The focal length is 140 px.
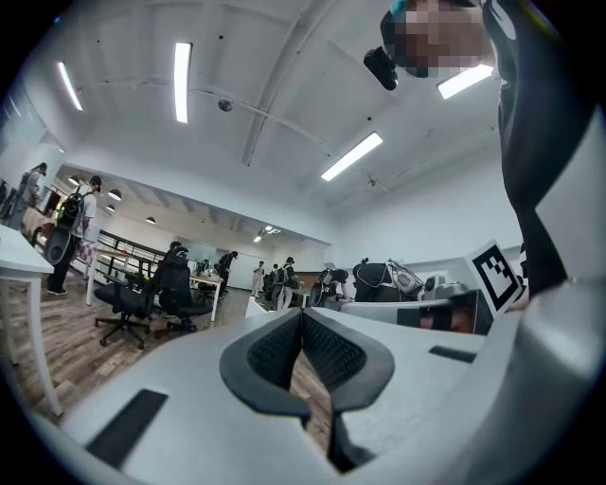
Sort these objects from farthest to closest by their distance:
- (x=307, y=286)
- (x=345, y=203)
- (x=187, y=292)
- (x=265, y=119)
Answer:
(x=307, y=286), (x=345, y=203), (x=265, y=119), (x=187, y=292)

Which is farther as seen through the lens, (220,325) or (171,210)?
(171,210)

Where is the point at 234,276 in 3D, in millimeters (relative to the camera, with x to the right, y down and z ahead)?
(-2798, 1453, 5431)

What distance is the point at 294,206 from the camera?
137.70 inches

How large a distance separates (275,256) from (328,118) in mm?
4982

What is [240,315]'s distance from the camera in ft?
9.438

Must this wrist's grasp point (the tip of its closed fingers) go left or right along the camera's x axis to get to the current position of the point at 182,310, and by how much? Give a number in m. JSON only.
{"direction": "left", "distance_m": 1.261}

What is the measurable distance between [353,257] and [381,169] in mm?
2061

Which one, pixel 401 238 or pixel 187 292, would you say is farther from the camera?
pixel 401 238

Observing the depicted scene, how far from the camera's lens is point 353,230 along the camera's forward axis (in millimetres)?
3521

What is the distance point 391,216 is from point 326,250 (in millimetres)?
1983

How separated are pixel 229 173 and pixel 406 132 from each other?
137.80 inches

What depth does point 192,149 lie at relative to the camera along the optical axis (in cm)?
240.0

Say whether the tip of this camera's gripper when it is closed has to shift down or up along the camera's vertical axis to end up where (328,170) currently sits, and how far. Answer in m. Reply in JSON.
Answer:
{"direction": "up", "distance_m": 1.263}

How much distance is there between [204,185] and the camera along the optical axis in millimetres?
2500

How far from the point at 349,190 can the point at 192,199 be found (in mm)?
3484

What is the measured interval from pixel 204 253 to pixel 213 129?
484.4 centimetres

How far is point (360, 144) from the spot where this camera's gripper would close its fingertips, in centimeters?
225.1

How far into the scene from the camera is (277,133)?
227.5 cm

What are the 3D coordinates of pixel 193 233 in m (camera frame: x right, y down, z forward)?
(-4.552, -0.293, 5.128)

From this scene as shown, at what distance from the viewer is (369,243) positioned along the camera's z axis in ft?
10.014

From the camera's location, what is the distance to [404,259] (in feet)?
7.709

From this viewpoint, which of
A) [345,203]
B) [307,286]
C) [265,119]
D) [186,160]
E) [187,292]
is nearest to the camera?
[187,292]

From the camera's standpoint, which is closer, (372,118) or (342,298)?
(372,118)

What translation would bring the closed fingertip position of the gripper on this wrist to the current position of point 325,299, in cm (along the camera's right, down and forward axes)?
(40.3, 104.9, 242.3)

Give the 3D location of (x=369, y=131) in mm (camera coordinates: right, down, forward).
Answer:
(1111, -1827, 1925)

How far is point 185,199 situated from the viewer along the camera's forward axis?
7.786 feet
